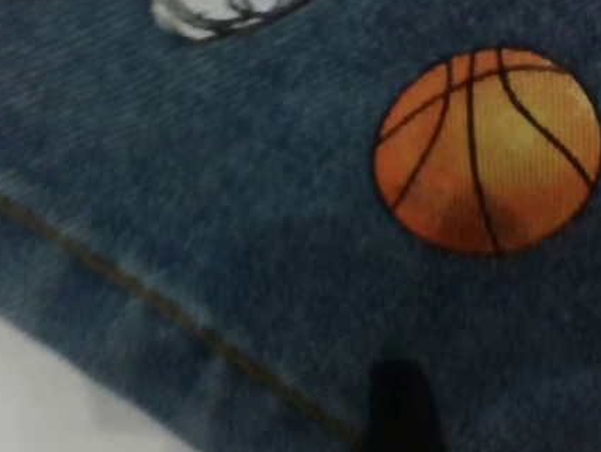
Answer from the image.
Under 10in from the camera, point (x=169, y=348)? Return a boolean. True
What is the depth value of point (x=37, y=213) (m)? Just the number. 0.144
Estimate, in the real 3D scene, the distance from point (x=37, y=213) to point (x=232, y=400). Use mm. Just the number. 46
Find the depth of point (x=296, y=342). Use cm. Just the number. 14.5
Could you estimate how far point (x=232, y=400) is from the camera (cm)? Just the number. 14.7
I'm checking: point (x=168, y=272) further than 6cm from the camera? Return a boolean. True
